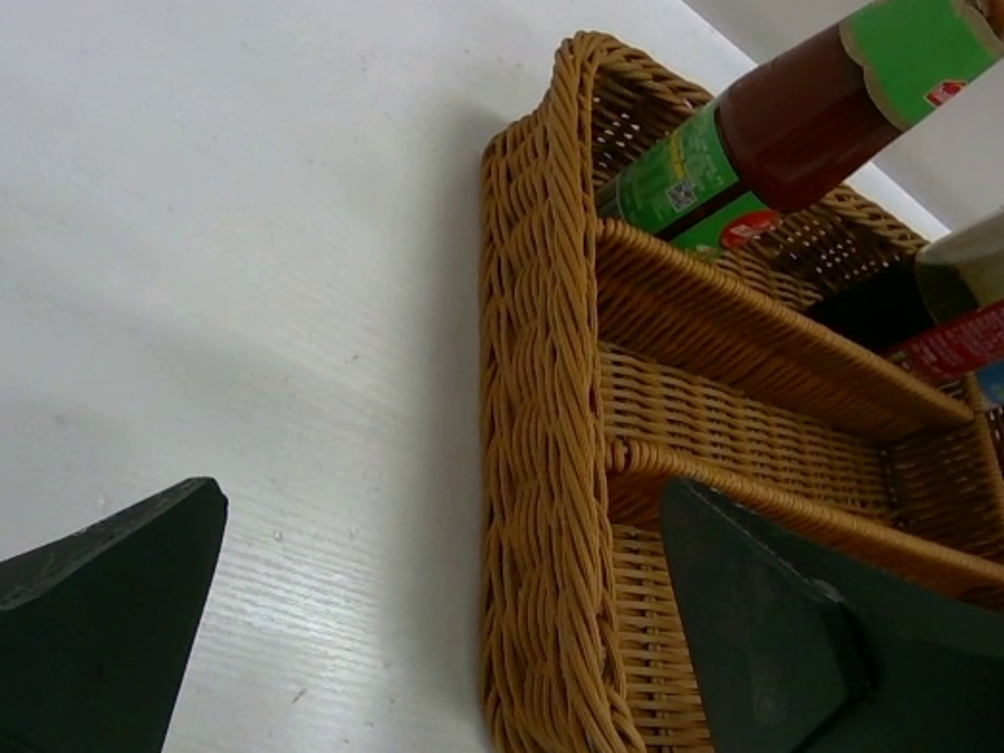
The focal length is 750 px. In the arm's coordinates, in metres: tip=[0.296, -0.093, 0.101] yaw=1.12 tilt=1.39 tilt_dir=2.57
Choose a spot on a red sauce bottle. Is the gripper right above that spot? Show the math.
Red sauce bottle: pixel (814, 112)
Where the gripper would land: (273, 588)
Error right in the image ≈ 0.119 m
Error up in the image ≈ 0.145 m
Image right, in the arm's axes = (cos(yaw), sin(yaw)) = (cos(1.12), sin(1.12)) = (0.436, 0.900)
Image up, in the arm's axes = (-sin(yaw), cos(yaw)) = (-0.900, 0.436)
Move = error right × image right + error up × image up = 0.119 × (0.436, 0.900) + 0.145 × (-0.900, 0.436) = (-0.079, 0.170) m
Target = tip + move = (0.296, -0.093) + (-0.079, 0.170) = (0.217, 0.077) m
Length of the move = √((-0.079)² + 0.170²) = 0.187 m
Lined up (within 0.02 m)? 0.187 ≥ 0.02, so no
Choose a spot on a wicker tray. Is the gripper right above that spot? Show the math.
Wicker tray: pixel (644, 364)
Where the gripper would land: (273, 588)
Error right in the image ≈ 0.150 m
Error up in the image ≈ 0.116 m
Image right, in the arm's axes = (cos(yaw), sin(yaw)) = (cos(1.12), sin(1.12)) = (0.436, 0.900)
Image up, in the arm's axes = (-sin(yaw), cos(yaw)) = (-0.900, 0.436)
Move = error right × image right + error up × image up = 0.150 × (0.436, 0.900) + 0.116 × (-0.900, 0.436) = (-0.039, 0.186) m
Target = tip + move = (0.296, -0.093) + (-0.039, 0.186) = (0.257, 0.093) m
Length of the move = √((-0.039)² + 0.186²) = 0.190 m
Lined up (within 0.02 m)? 0.190 ≥ 0.02, so no
